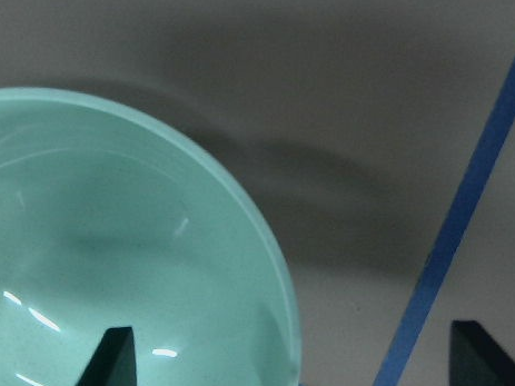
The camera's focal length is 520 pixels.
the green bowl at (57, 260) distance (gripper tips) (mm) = 97
